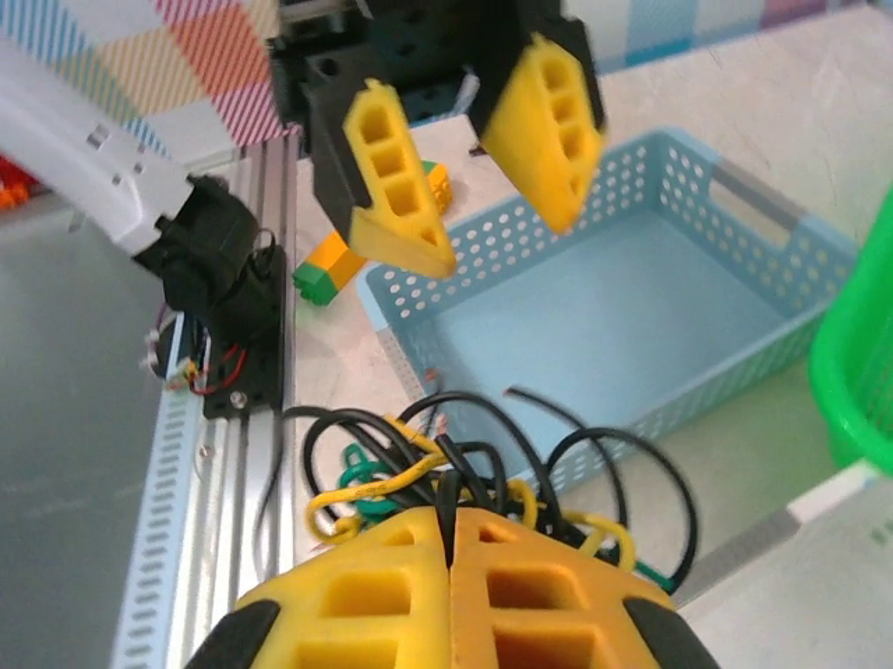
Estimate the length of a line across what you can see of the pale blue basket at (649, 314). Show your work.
True size ≈ 28.2 cm
Edge pixels: (447, 384), (802, 211)
Size in pixels = √((802 - 447)² + (384 - 211)²) = 395 px
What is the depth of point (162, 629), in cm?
37.9
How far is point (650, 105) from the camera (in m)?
0.607
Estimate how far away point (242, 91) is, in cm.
66.9
